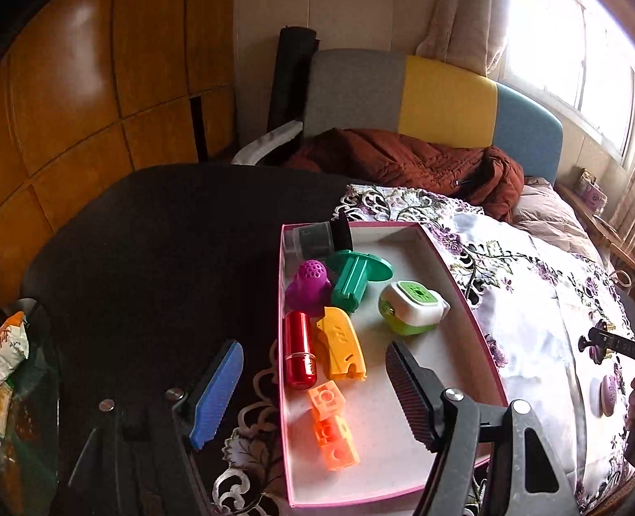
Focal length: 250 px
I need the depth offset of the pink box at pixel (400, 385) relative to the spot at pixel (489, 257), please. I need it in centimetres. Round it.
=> -25cm
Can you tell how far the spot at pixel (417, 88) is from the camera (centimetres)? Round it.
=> 74cm
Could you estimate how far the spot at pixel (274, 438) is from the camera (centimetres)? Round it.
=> 16cm
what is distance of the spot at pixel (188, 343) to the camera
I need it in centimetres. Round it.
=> 22cm
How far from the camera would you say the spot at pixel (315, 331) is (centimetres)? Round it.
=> 22cm
